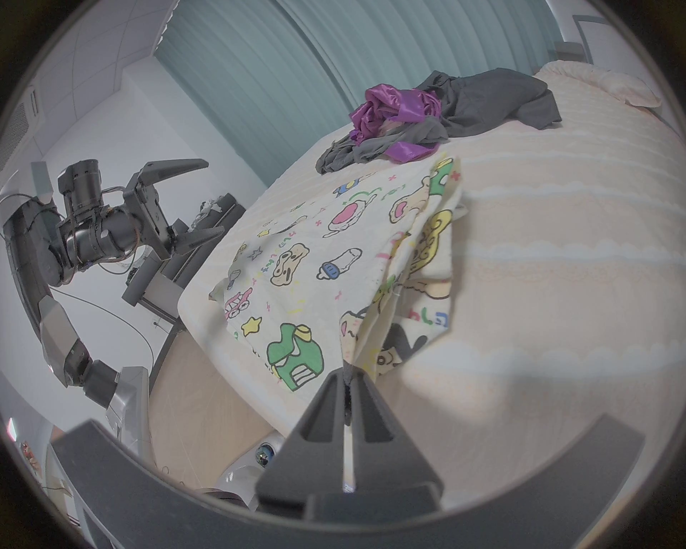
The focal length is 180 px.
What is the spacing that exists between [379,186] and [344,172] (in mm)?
252

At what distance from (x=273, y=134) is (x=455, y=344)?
2307 mm

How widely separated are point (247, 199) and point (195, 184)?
26.12 inches

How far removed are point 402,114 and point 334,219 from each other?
198 mm

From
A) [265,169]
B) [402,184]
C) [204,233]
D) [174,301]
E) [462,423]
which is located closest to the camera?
[462,423]

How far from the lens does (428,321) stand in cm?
9.8

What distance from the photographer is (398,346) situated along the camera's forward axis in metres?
0.098

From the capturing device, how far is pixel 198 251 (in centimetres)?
168.0

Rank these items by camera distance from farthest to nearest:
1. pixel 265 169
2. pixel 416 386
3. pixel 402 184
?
pixel 265 169, pixel 402 184, pixel 416 386

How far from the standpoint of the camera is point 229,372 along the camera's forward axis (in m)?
0.182

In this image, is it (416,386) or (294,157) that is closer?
(416,386)

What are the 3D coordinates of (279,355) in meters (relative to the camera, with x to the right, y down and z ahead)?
(-0.046, 0.058, 0.125)

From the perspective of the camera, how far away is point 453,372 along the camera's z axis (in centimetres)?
8.3

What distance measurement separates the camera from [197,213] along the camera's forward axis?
1.799 meters

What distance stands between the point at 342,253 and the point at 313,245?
0.041 meters

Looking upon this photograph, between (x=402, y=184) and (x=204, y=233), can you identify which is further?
(x=204, y=233)

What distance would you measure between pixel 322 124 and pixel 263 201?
129.0 centimetres

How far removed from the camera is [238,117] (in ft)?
4.826

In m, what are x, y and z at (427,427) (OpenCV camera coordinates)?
(0.043, 0.077, 0.073)

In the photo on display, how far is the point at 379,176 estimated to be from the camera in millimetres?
165

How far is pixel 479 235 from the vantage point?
4.80 inches

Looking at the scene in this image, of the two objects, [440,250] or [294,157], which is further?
[294,157]

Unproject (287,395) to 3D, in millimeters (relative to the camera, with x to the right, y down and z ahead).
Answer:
(-43, 93, 125)
